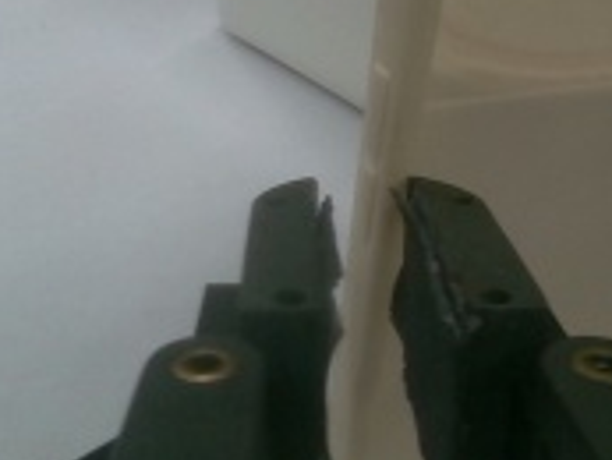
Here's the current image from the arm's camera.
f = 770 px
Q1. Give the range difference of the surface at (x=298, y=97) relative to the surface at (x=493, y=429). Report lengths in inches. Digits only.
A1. 10.5

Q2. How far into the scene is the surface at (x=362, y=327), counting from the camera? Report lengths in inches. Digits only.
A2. 4.7

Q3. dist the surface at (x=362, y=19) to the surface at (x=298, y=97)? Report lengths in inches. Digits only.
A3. 2.0

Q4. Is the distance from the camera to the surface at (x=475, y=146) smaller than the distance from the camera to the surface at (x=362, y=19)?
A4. Yes.

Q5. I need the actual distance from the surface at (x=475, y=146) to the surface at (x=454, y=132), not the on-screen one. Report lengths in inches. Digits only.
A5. 0.2

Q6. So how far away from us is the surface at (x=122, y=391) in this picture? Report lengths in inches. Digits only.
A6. 8.5

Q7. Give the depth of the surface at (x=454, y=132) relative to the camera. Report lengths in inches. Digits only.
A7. 4.8

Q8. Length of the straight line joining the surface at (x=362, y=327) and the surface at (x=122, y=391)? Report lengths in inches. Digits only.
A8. 4.6

